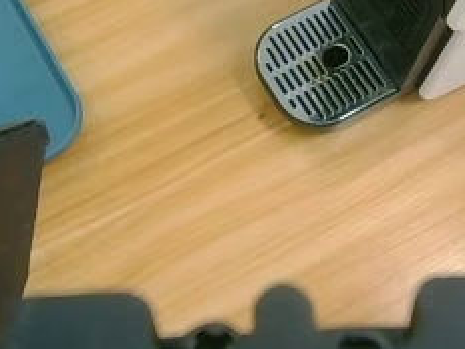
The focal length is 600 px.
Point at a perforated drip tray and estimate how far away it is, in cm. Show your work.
Position in the image: (321, 71)
Endpoints: (285, 19), (350, 116)
Size in pixels = √((350 − 285)² + (116 − 19)²) = 117 px
Actual size ≈ 8.1 cm
Depth = focal length × actual size / size in pixels = 600 × 8.1 / 117 = 41.5 cm
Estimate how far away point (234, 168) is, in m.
0.398
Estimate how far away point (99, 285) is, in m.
0.370
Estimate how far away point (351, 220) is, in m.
0.391
